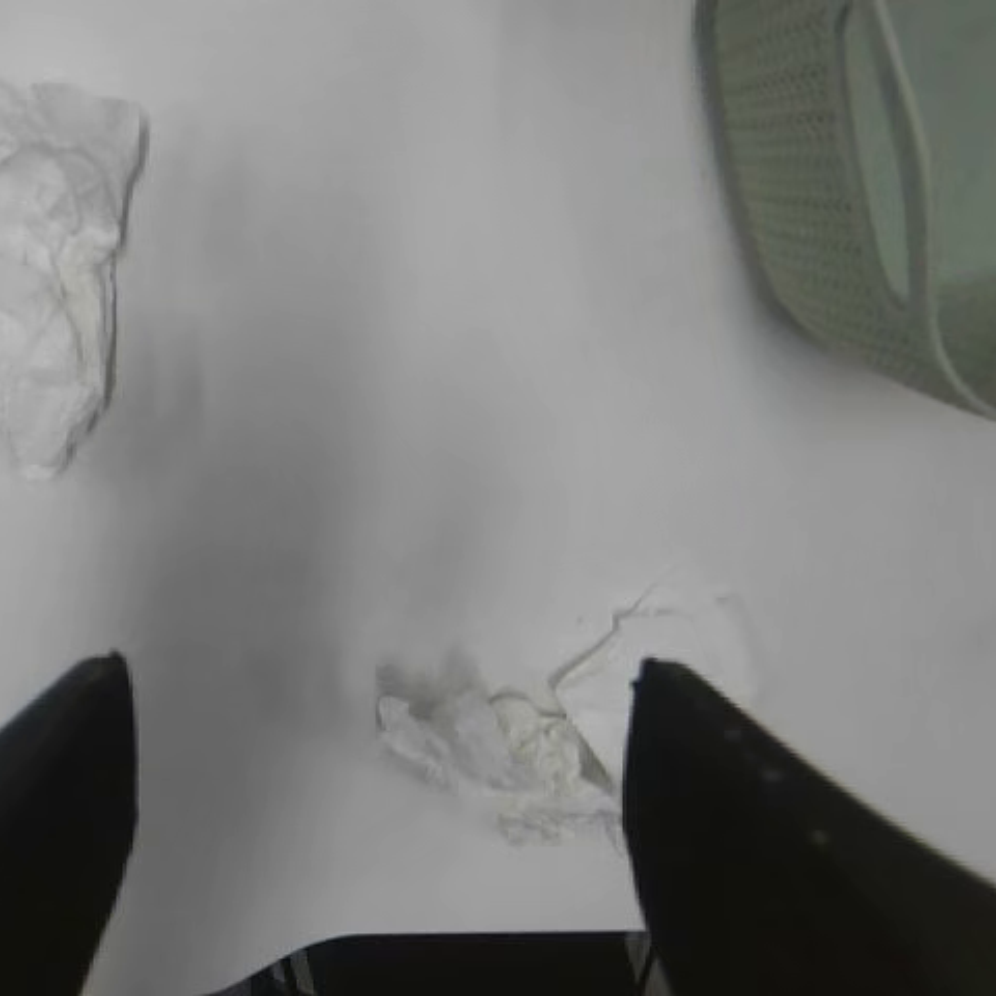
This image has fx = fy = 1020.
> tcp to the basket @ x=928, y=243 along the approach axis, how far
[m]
0.139 metres
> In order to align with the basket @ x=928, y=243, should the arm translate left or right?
Right
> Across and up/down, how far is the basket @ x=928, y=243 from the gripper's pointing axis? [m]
0.128 metres right / 0.035 metres up
